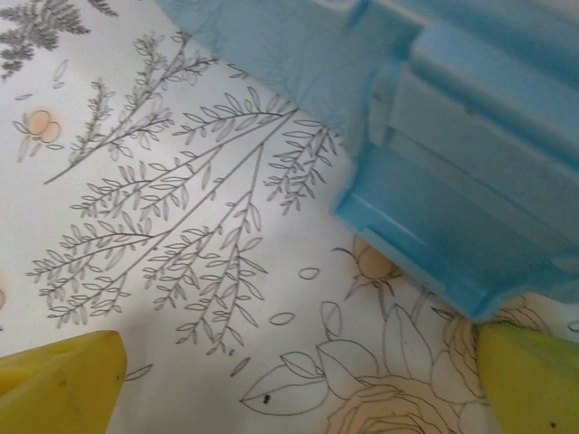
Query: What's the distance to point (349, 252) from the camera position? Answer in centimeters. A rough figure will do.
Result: about 10 centimeters
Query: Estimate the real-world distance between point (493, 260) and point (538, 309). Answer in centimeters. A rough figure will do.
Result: about 3 centimeters
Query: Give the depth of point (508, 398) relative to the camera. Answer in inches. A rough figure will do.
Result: about 3 inches
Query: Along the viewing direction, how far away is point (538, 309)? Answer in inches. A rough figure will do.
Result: about 4 inches
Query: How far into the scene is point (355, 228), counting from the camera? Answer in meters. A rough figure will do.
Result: about 0.10 meters
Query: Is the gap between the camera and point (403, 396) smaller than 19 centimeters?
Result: yes
